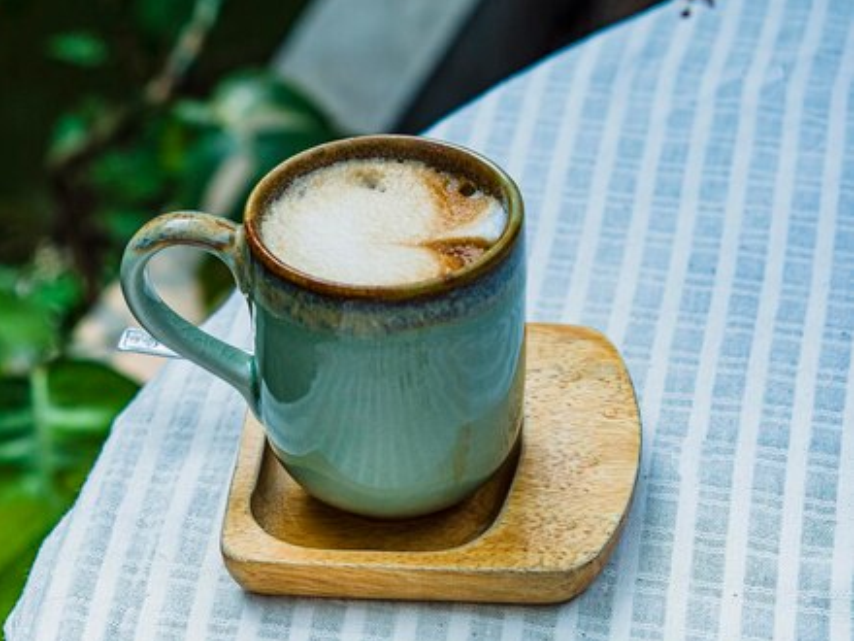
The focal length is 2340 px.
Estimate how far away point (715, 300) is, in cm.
77.9
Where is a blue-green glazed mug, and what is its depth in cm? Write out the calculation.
Pixel: (365, 346)
Opposite edges: (152, 222), (517, 439)
Size in pixels = √((517 - 152)² + (439 - 222)²) = 425 px
Real size ≈ 12.2 cm
Depth = focal length × real size / size in pixels = 2340 × 12.2 / 425 = 67.2 cm
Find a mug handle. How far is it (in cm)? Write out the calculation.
Pixel: (171, 321)
Opposite edges: (160, 216), (253, 410)
Size in pixels = √((253 - 160)² + (410 - 216)²) = 215 px
Real size ≈ 6.5 cm
Depth = focal length × real size / size in pixels = 2340 × 6.5 / 215 = 70.7 cm
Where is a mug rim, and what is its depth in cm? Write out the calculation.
Pixel: (394, 152)
Opposite edges: (243, 216), (523, 206)
Size in pixels = √((523 - 243)² + (216 - 206)²) = 280 px
Real size ≈ 8.4 cm
Depth = focal length × real size / size in pixels = 2340 × 8.4 / 280 = 70.2 cm
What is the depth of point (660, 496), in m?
0.715
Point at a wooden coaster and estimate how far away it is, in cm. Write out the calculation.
Pixel: (482, 531)
Opposite edges: (233, 573), (637, 445)
Size in pixels = √((637 - 233)² + (573 - 445)²) = 424 px
Real size ≈ 12.8 cm
Depth = focal length × real size / size in pixels = 2340 × 12.8 / 424 = 70.6 cm
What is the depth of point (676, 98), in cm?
86.6
